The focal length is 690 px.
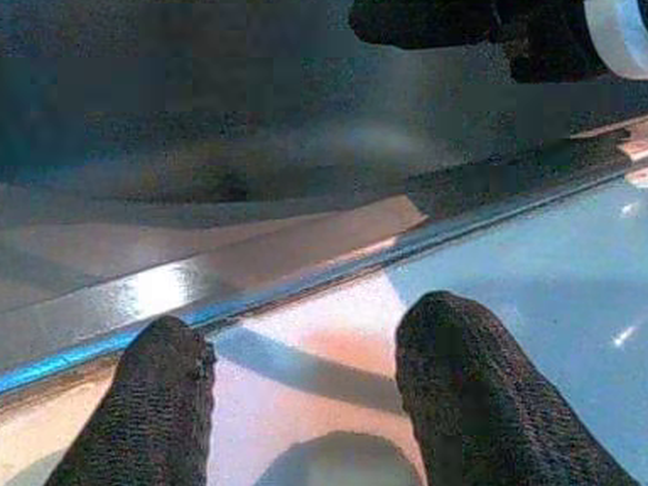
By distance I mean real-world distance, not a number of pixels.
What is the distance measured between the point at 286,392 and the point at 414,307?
34 millimetres

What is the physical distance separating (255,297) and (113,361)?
0.107 ft

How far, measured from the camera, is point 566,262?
179 millimetres

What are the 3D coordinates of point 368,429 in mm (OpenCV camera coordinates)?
(8, 33, 119)

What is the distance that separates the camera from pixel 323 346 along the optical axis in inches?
5.25

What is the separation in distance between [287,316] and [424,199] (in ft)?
0.198

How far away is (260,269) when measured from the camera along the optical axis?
5.62 inches

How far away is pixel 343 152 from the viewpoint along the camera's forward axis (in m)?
0.597

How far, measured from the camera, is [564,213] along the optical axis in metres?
0.200

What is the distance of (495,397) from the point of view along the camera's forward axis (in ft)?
0.246

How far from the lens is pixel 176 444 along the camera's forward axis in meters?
0.070

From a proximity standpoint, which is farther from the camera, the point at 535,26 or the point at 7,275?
the point at 535,26

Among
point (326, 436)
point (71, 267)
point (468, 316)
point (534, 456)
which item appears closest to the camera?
point (534, 456)

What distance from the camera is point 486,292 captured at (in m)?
0.162

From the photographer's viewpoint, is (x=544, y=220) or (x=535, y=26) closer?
(x=544, y=220)

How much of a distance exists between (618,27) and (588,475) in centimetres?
19.4

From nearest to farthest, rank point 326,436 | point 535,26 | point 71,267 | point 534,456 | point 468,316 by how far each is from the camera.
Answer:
point 534,456
point 468,316
point 326,436
point 71,267
point 535,26

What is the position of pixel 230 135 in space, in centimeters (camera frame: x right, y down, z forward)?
(-7.7, -8.5, 55.5)

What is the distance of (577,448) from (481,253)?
0.359ft

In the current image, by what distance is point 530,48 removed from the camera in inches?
9.89

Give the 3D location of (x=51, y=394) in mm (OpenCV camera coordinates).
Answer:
(-45, 25, 108)

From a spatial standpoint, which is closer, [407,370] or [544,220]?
[407,370]
